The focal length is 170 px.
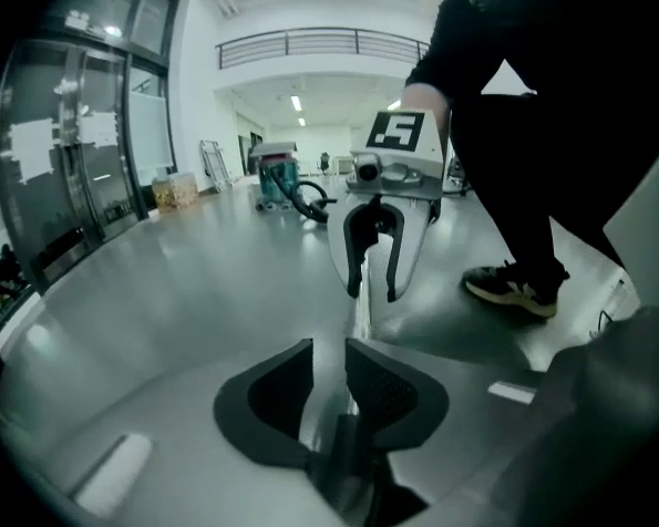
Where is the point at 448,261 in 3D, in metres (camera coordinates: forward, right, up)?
(0.498, 0.402, 0.004)

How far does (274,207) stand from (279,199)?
0.220 feet

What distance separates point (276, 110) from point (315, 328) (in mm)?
6911

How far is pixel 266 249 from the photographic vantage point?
62.5 centimetres

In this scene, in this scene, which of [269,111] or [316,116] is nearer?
[269,111]

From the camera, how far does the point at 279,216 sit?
3.251 ft

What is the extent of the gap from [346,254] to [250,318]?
294mm

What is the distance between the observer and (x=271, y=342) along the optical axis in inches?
11.60

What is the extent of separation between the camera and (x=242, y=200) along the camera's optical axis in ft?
5.321

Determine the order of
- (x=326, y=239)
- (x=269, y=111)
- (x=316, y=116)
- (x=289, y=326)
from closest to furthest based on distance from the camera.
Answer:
(x=289, y=326) → (x=326, y=239) → (x=269, y=111) → (x=316, y=116)

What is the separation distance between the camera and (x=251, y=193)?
2040 mm

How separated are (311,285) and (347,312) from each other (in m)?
0.130

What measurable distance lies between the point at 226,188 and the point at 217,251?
3.238 m

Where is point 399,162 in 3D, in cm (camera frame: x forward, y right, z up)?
(15.1, 7.4, 10.7)

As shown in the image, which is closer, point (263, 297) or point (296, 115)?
point (263, 297)

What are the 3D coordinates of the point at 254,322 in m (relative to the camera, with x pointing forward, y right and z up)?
(0.335, -0.163, -0.130)

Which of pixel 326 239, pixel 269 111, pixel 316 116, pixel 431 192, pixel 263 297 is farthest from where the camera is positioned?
pixel 316 116

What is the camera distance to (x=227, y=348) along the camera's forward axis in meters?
0.278

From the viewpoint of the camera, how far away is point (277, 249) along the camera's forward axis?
62.0cm

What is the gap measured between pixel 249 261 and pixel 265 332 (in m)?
0.316

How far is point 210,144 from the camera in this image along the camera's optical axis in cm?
239.1

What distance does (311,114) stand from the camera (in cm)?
498.4

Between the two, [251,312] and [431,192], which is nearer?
[431,192]
